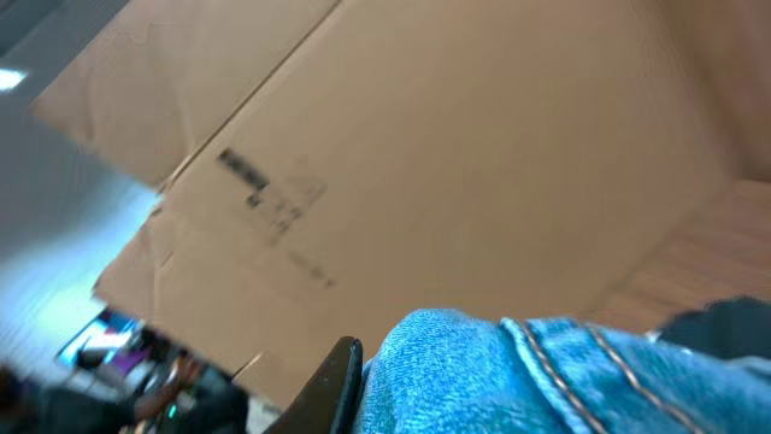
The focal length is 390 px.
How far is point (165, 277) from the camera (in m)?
0.49
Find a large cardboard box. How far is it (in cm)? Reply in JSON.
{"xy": [470, 154], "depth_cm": 53.9}
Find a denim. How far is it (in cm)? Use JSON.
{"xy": [466, 374], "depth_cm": 7.3}
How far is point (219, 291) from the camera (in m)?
0.51
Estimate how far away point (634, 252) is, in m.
0.66
